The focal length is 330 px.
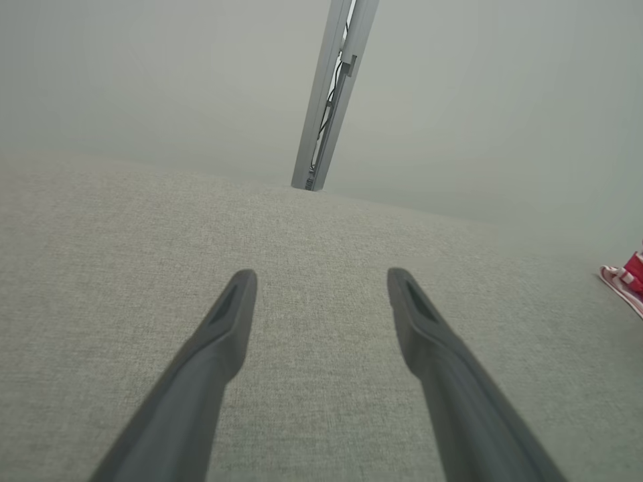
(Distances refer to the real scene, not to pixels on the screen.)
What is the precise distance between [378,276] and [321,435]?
137 millimetres

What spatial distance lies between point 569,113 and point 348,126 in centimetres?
47.2

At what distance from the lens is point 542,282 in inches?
13.13

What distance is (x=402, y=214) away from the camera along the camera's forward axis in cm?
41.3

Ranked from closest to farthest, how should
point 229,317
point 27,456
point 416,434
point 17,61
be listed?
point 229,317 → point 27,456 → point 416,434 → point 17,61

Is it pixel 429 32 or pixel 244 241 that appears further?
pixel 429 32

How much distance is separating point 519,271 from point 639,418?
16.3cm

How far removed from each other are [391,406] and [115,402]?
0.132m

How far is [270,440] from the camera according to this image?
0.465 feet

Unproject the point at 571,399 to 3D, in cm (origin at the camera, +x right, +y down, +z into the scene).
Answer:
(16.5, 10.5, 20.4)

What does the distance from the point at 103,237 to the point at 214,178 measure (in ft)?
0.503

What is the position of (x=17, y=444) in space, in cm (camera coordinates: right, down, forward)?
(-11.7, 7.8, 11.7)

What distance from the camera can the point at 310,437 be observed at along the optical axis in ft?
0.482

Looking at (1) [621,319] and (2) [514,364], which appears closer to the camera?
(2) [514,364]

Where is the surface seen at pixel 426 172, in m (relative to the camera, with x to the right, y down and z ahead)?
(0.230, -0.149, 0.722)

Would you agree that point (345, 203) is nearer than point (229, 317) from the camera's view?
No

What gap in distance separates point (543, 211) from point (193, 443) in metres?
0.961

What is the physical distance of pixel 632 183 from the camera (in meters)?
0.794

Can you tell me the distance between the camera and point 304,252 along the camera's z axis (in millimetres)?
265

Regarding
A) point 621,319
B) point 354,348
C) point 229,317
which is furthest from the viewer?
point 621,319

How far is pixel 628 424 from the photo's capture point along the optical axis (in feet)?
0.652

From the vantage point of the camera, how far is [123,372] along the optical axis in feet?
0.490

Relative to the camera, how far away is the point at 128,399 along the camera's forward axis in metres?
0.140
